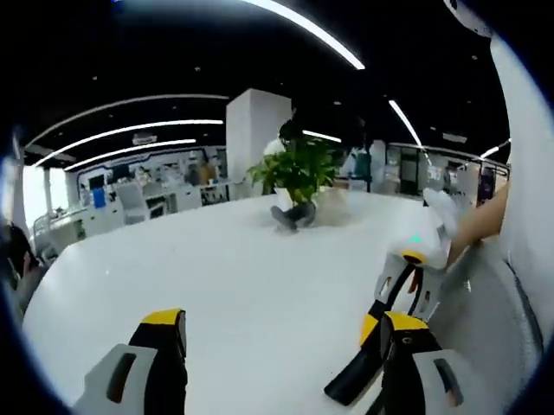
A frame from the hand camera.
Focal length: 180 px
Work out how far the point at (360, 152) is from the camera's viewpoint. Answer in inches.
65

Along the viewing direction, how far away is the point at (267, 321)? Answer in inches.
10

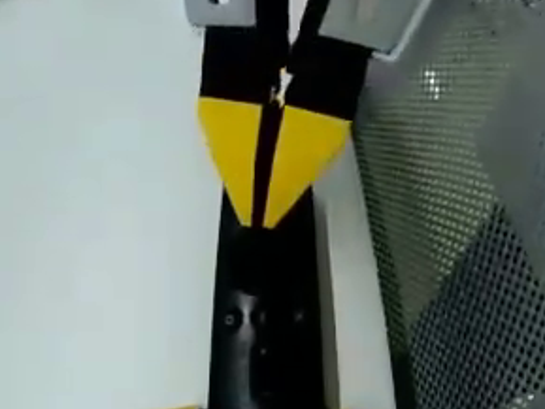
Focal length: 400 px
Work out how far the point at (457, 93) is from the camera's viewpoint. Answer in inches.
7

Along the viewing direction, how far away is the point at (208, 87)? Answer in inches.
5

